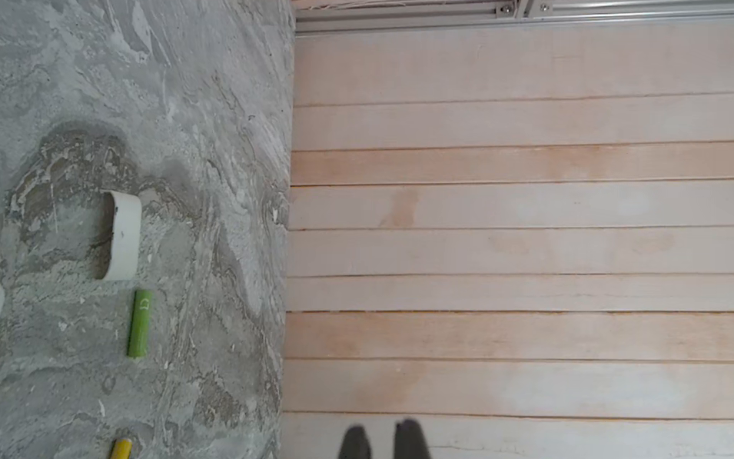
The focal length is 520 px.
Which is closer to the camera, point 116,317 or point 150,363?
point 116,317

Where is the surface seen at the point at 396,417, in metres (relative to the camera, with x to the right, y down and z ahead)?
(0.046, 0.256, 0.811)

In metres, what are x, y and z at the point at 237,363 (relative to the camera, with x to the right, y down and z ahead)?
(-0.139, 0.131, 0.589)

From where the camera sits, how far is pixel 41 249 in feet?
0.96

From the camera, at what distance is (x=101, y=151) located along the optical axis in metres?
0.34

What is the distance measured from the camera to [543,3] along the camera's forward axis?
2.629ft

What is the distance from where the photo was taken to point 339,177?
841 millimetres

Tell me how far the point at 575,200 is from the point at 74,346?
2.304ft

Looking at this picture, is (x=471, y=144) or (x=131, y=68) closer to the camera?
(x=131, y=68)

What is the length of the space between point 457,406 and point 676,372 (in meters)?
0.32

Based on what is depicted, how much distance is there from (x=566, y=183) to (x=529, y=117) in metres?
0.11

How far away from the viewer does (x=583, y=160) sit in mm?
806

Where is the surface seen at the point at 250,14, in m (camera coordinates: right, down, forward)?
(-0.139, -0.240, 0.593)

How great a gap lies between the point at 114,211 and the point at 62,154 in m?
0.05

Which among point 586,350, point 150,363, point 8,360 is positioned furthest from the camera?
point 586,350

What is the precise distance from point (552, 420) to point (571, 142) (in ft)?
1.28

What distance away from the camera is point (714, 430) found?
30.13 inches

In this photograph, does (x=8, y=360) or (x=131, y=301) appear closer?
(x=8, y=360)

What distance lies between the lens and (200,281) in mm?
490

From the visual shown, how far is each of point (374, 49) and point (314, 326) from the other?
432mm

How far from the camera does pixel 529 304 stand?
80.2 centimetres

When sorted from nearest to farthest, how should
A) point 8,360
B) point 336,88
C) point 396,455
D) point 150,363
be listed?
point 396,455 < point 8,360 < point 150,363 < point 336,88

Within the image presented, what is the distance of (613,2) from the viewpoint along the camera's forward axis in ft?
2.59
